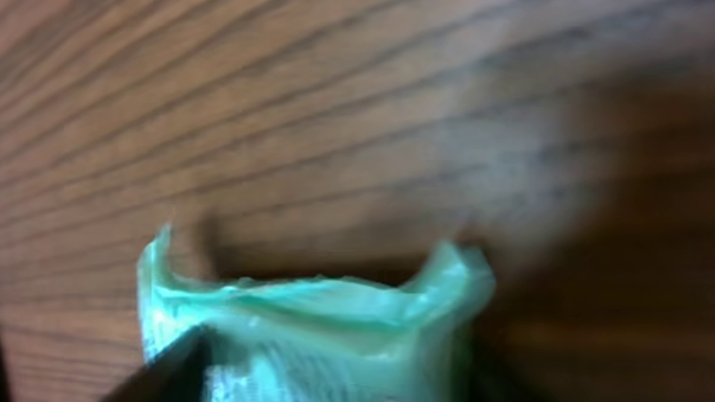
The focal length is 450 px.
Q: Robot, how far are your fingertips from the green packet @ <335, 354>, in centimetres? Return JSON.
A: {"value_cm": 0.9}
